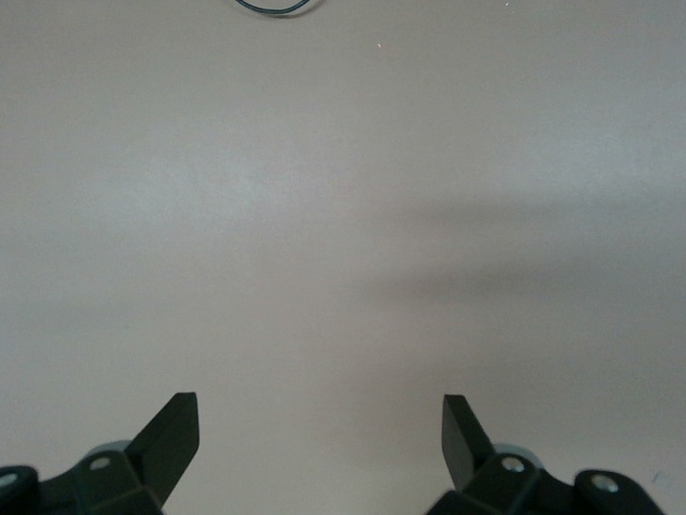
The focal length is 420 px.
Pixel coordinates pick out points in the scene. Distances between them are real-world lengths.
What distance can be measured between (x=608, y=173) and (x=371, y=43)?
0.343 m

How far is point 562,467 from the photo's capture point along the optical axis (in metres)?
0.614

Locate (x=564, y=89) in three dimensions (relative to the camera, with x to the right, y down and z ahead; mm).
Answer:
(273, -217, 516)

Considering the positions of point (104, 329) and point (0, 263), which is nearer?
point (0, 263)

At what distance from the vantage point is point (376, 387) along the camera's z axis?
0.584m

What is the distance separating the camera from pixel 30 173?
56.5cm

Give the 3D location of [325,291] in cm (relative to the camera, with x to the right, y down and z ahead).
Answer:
(-2.8, 3.8, 56.7)

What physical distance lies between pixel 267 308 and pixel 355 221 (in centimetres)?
17.0

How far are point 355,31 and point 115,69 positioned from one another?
318 millimetres

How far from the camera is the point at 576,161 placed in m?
0.525

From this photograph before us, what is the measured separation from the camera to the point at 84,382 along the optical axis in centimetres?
60.1

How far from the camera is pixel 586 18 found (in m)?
0.506

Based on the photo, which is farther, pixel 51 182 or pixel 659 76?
pixel 51 182

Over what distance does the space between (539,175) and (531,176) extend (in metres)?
0.011

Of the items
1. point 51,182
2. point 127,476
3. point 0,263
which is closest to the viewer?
point 127,476

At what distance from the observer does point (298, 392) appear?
0.590 metres

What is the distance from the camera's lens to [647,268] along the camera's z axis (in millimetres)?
540

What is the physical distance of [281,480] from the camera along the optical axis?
0.608 meters

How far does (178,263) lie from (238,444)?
0.276 m

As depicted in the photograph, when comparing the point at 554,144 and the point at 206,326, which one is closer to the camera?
the point at 554,144

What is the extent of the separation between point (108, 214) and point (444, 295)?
471mm

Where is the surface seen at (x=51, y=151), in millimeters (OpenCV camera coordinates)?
(-399, -151, 560)

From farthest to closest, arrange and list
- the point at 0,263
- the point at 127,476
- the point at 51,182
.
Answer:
the point at 51,182 > the point at 0,263 > the point at 127,476
